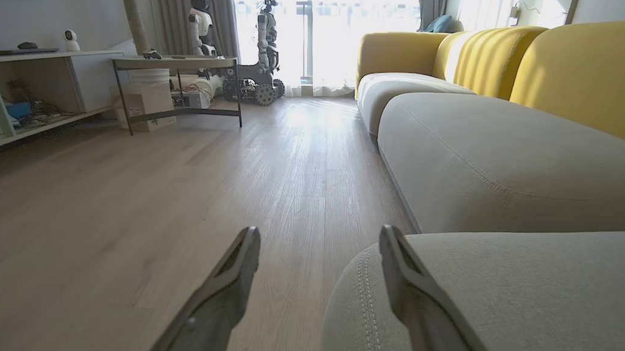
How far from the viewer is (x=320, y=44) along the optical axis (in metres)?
3.60

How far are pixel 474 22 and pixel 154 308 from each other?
3034 mm

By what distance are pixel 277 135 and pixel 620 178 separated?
1784 millimetres

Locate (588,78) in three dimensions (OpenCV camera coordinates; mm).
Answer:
(906, -320, 968)

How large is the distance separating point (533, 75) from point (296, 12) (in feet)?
9.46

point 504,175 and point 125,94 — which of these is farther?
point 125,94

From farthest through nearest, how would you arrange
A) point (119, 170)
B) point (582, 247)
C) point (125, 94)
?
point (125, 94) → point (119, 170) → point (582, 247)

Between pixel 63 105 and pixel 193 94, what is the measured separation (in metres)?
0.97

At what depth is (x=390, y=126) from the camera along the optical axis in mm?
1296

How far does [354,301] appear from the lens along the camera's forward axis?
1.037 feet

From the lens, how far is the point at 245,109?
9.722 feet

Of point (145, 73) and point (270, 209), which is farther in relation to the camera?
point (145, 73)

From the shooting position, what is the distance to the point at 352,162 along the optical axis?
1.61 metres

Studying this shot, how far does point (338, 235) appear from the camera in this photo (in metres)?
0.98

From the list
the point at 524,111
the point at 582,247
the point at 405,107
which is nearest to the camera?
the point at 582,247

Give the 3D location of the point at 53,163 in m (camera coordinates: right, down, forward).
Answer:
(-1.375, -0.062, 1.594)

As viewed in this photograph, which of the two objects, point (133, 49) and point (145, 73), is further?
point (133, 49)

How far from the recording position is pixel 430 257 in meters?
0.33

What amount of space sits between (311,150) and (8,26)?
1.91m

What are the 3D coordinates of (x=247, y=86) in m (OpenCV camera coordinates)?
(-0.692, -0.934, 3.232)

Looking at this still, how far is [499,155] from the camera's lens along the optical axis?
626 millimetres

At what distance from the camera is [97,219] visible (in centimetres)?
108.1

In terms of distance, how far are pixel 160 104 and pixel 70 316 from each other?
1.81 meters
